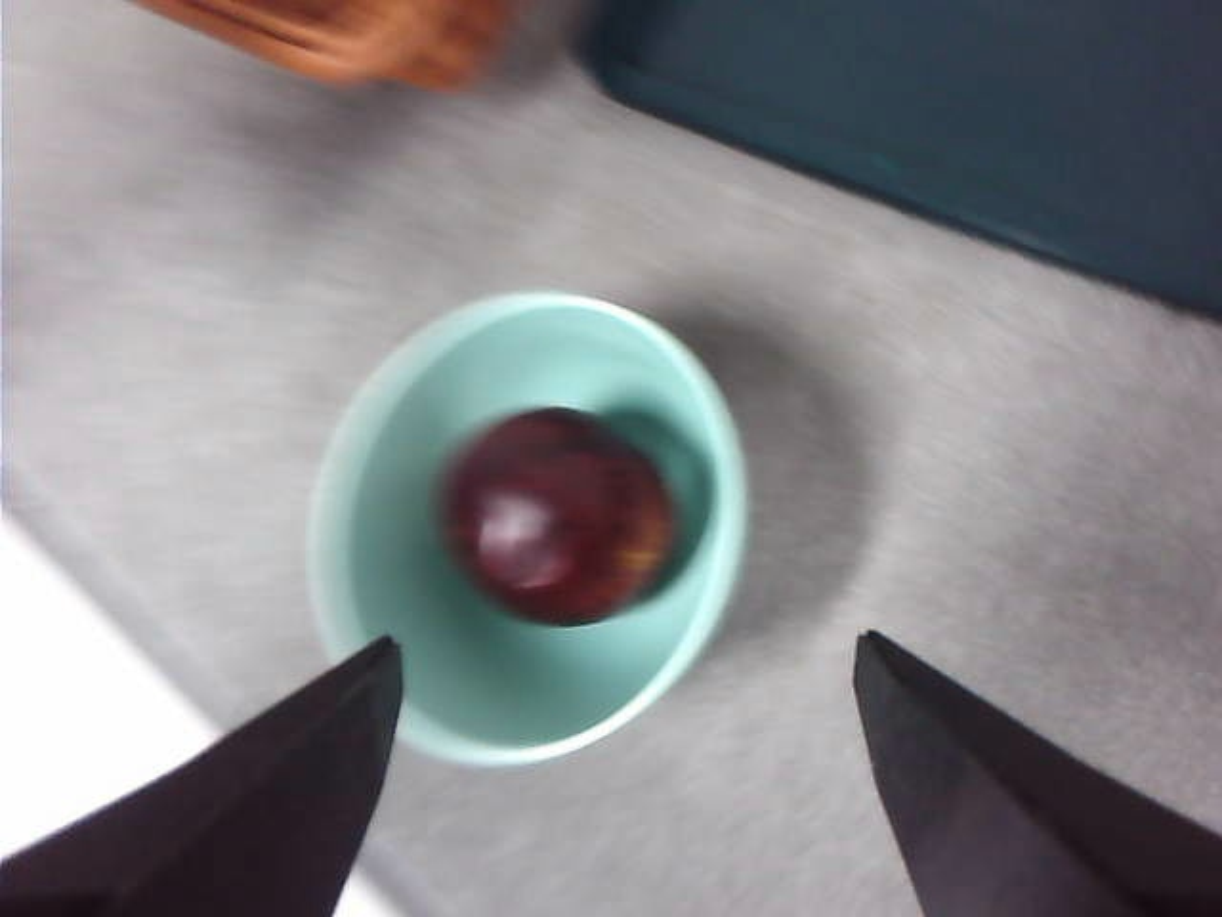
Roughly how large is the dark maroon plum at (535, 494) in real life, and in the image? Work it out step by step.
Actual size ≈ 6.0 cm
Edge pixels: (478, 437), (634, 594)
Size in the image = √((634 − 478)² + (594 − 437)²) = 221 px
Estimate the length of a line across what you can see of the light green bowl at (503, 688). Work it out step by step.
Actual size ≈ 11.9 cm
Edge pixels: (388, 361), (668, 687)
Size in the image = √((668 − 388)² + (687 − 361)²) = 430 px
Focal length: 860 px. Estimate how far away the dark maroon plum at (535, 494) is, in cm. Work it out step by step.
Distance = focal length × actual size / size in the image = 860 × 6.0 / 221 = 23.3 cm
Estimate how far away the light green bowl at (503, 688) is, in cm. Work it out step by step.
Distance = focal length × actual size / size in the image = 860 × 11.9 / 430 = 23.8 cm
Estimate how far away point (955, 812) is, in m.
0.092
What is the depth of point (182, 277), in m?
0.374
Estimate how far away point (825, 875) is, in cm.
22.7
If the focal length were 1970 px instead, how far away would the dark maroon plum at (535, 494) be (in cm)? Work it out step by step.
Distance = focal length × actual size / size in the image = 1970 × 6.0 / 221 = 53.5 cm
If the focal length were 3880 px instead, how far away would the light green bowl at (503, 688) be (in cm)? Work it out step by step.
Distance = focal length × actual size / size in the image = 3880 × 11.9 / 430 = 107.4 cm
